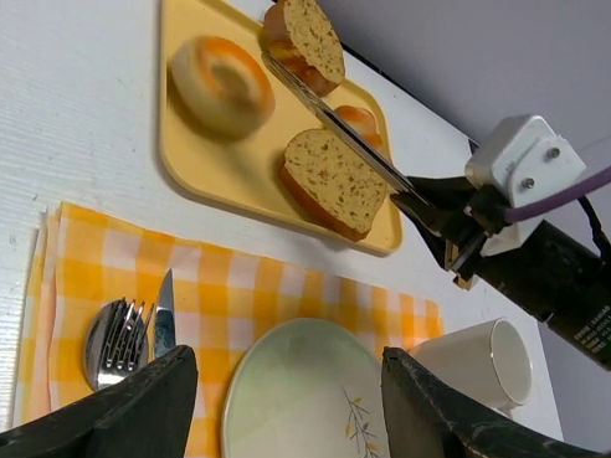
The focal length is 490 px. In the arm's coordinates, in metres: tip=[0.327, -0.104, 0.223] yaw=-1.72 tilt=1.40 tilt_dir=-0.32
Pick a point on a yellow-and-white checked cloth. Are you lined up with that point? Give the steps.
Yellow-and-white checked cloth: pixel (95, 260)
Where the gripper would land, going straight down: (62, 439)
Error right in the image: about -0.006 m (measured parallel to the ground, though from here the point appears right of the landing spot)
Error up in the image: about 0.115 m
Image right, in the arm's axes = (cos(yaw), sin(yaw)) = (cos(-1.72), sin(-1.72)) = (-0.149, -0.989)
Image up, in the arm's axes = (-sin(yaw), cos(yaw)) = (0.989, -0.149)
Move = error right * image right + error up * image up = -0.006 * (-0.149, -0.989) + 0.115 * (0.989, -0.149) = (0.115, -0.011) m
Goal = tip + move = (0.327, -0.104) + (0.115, -0.011) = (0.442, -0.115) m
Distance to move = sqrt(0.115^2 + (-0.011)^2) = 0.116 m
Lined up (within 0.02 m)? 0.116 >= 0.02, so no
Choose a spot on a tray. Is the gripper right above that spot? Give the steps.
Tray: pixel (232, 174)
Where the gripper would land, going straight down: (62, 439)
Error right in the image: about 0.092 m
Error up in the image: about 0.241 m
Image right, in the arm's axes = (cos(yaw), sin(yaw)) = (cos(-1.72), sin(-1.72)) = (-0.149, -0.989)
Image up, in the arm's axes = (-sin(yaw), cos(yaw)) = (0.989, -0.149)
Move = error right * image right + error up * image up = 0.092 * (-0.149, -0.989) + 0.241 * (0.989, -0.149) = (0.225, -0.127) m
Goal = tip + move = (0.327, -0.104) + (0.225, -0.127) = (0.552, -0.231) m
Distance to move = sqrt(0.225^2 + (-0.127)^2) = 0.258 m
Lined up (within 0.02 m)? 0.258 >= 0.02, so no
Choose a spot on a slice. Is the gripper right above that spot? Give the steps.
Slice: pixel (329, 180)
Where the gripper would land, going straight down: (62, 439)
Error right in the image: about 0.178 m
Error up in the image: about 0.260 m
Image right, in the arm's axes = (cos(yaw), sin(yaw)) = (cos(-1.72), sin(-1.72)) = (-0.149, -0.989)
Image up, in the arm's axes = (-sin(yaw), cos(yaw)) = (0.989, -0.149)
Move = error right * image right + error up * image up = 0.178 * (-0.149, -0.989) + 0.260 * (0.989, -0.149) = (0.231, -0.215) m
Goal = tip + move = (0.327, -0.104) + (0.231, -0.215) = (0.558, -0.319) m
Distance to move = sqrt(0.231^2 + (-0.215)^2) = 0.316 m
Lined up (within 0.02 m)? 0.316 >= 0.02, so no
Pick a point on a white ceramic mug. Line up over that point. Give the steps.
White ceramic mug: pixel (481, 360)
Where the gripper would land, going straight down: (62, 439)
Error right in the image: about 0.313 m
Error up in the image: about 0.095 m
Image right, in the arm's axes = (cos(yaw), sin(yaw)) = (cos(-1.72), sin(-1.72)) = (-0.149, -0.989)
Image up, in the arm's axes = (-sin(yaw), cos(yaw)) = (0.989, -0.149)
Move = error right * image right + error up * image up = 0.313 * (-0.149, -0.989) + 0.095 * (0.989, -0.149) = (0.047, -0.324) m
Goal = tip + move = (0.327, -0.104) + (0.047, -0.324) = (0.374, -0.428) m
Distance to move = sqrt(0.047^2 + (-0.324)^2) = 0.327 m
Lined up before the move (within 0.02 m)? 0.327 >= 0.02, so no
